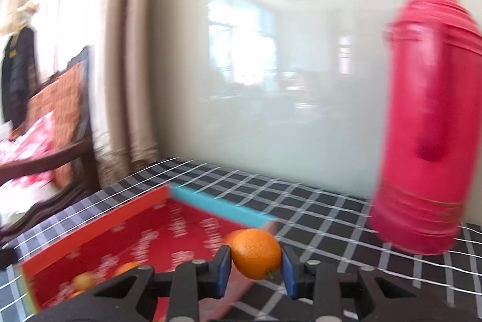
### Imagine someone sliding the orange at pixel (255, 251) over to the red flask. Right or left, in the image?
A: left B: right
B: right

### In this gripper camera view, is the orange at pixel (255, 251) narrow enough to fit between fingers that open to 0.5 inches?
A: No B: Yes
A: No

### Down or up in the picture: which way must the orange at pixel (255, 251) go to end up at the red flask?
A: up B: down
A: up

